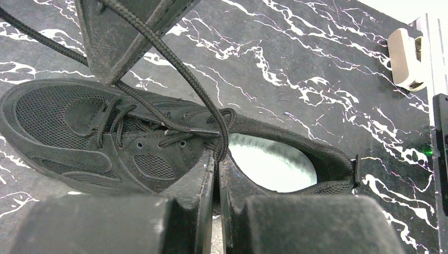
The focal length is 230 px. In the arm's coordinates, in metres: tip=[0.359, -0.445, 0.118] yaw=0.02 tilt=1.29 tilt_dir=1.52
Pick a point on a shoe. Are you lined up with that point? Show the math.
Shoe: at (79, 132)
Spot straight below the gripper: (195, 182)
Offset right in the image ≈ -0.093 m
Offset up in the image ≈ 0.019 m
Image right, in the arm's axes = (cos(yaw), sin(yaw)) = (cos(0.02), sin(0.02)) = (1.000, 0.020)
Image up, in the arm's axes = (-sin(yaw), cos(yaw)) = (-0.020, 1.000)
Move = offset right · image right + offset up · image up = -0.093 · (1.000, 0.020) + 0.019 · (-0.020, 1.000) = (-0.093, 0.017) m
Target = tip + move = (0.359, -0.445) + (-0.093, 0.017) = (0.266, -0.428) m
Distance to move = √((-0.093)² + 0.017²) = 0.095 m
Lined up (within 0.02 m)? 0.095 ≥ 0.02, so no
